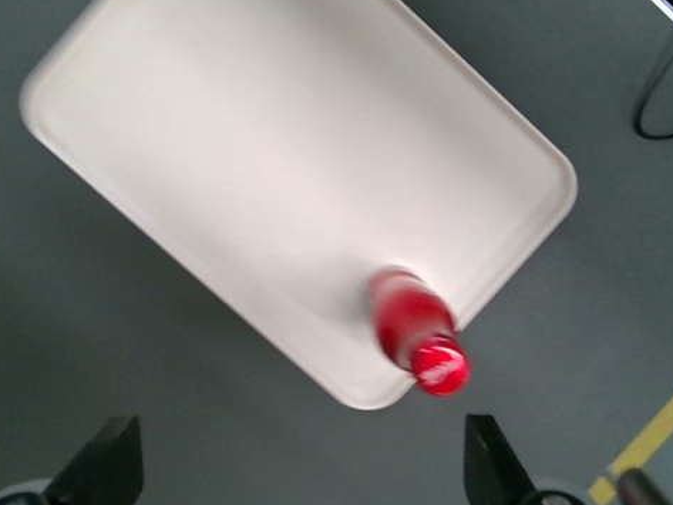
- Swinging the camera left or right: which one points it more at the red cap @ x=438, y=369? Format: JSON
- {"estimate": "right"}
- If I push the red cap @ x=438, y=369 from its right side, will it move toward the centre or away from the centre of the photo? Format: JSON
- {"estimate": "toward the centre"}
